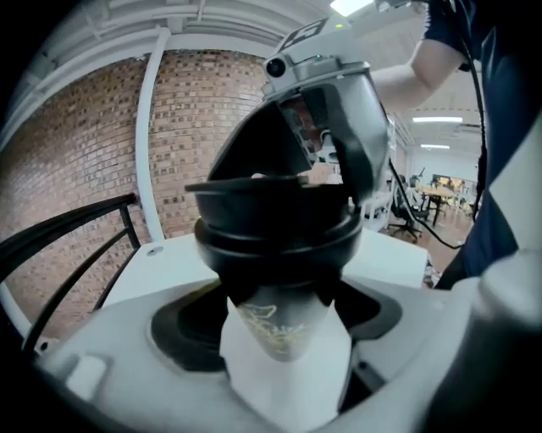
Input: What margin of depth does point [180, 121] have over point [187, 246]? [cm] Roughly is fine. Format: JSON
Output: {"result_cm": 38}
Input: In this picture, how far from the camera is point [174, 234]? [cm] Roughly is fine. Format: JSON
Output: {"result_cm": 93}
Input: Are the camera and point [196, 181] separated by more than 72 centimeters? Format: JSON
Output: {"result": true}
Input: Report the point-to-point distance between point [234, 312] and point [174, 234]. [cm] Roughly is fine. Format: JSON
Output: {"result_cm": 110}
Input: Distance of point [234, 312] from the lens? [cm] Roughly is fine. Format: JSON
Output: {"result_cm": 17}
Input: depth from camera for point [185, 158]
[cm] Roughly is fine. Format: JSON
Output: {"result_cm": 85}
